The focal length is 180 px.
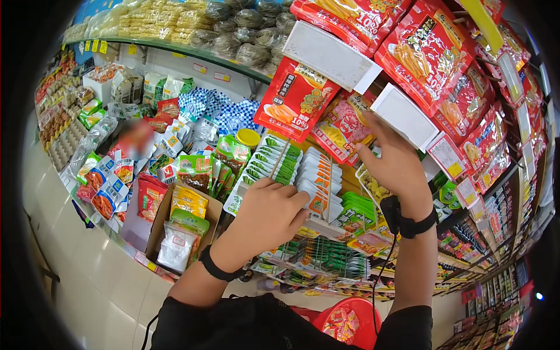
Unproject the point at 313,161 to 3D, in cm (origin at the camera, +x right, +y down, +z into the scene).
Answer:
(5.0, -3.8, 47.7)

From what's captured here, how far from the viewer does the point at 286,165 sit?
43.1 cm

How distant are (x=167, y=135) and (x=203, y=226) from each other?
0.461m

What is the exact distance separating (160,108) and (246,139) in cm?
62.4

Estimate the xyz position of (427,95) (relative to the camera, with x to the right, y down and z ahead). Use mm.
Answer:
(171, -104, 165)

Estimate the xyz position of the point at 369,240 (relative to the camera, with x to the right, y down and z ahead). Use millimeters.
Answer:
(162, 137, 347)

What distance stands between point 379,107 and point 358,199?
0.340 metres

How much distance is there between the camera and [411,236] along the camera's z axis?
22.3 cm

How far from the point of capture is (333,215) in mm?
424

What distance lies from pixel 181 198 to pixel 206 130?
418 mm

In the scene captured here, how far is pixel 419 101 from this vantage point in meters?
0.174

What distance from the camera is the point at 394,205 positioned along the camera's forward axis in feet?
0.880

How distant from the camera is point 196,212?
1.661 ft

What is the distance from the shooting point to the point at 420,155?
0.266 metres

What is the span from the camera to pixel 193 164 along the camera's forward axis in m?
0.561

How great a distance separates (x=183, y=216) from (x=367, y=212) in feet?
1.817

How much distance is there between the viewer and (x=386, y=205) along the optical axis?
28.5cm
